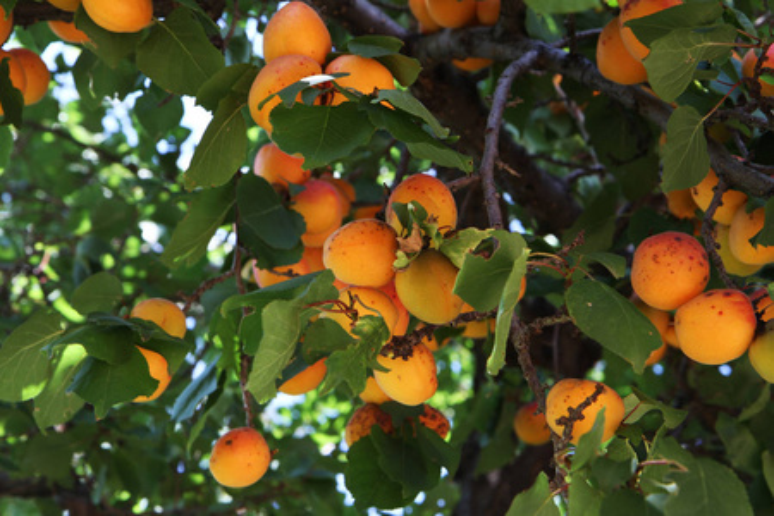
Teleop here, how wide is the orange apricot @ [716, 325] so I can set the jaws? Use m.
About 0.045 meters.
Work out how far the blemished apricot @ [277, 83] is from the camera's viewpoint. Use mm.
About 660 millimeters.
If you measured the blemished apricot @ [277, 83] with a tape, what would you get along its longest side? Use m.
About 0.044 meters.
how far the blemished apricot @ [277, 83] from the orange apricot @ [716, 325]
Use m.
About 0.274 meters.
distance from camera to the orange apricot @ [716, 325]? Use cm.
About 67.4 centimeters.
